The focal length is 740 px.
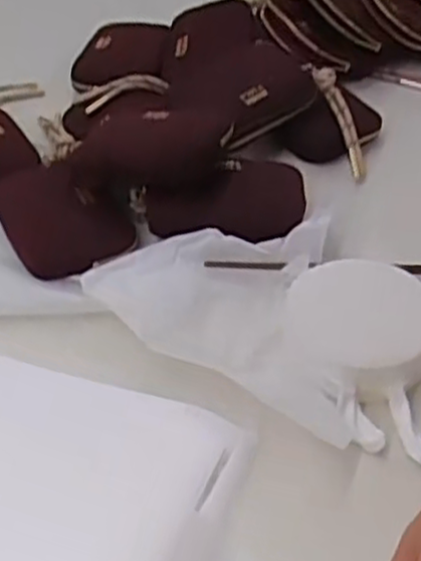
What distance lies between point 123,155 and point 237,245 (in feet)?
0.402

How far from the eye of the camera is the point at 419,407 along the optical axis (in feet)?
1.427

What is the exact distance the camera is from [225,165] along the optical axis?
1.837 feet

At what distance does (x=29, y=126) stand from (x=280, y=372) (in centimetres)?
35.8

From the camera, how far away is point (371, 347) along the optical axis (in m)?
0.425

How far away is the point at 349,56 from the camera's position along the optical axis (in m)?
0.684

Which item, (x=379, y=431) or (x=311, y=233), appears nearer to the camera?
(x=379, y=431)

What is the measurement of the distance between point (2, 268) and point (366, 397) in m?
0.271

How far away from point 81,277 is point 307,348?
0.161 m

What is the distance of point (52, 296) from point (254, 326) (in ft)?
0.452

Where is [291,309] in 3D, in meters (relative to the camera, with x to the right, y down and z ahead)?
(0.053, 0.019, 0.476)

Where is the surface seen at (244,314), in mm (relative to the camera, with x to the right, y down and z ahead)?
(23, 22, 485)

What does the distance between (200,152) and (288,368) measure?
0.193 meters

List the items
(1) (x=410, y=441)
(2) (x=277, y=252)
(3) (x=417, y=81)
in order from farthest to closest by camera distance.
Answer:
(3) (x=417, y=81) → (2) (x=277, y=252) → (1) (x=410, y=441)

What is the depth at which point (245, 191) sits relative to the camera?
55.5cm

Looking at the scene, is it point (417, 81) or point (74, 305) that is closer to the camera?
point (74, 305)

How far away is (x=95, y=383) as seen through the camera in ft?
1.489

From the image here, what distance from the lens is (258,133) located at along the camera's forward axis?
0.588m

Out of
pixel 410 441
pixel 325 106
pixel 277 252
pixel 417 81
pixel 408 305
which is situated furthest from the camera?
pixel 417 81

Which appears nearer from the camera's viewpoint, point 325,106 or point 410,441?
point 410,441

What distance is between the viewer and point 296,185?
0.568m

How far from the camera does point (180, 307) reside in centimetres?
48.3

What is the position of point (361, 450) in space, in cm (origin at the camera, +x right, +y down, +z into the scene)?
(8.6, 9.7, 41.0)
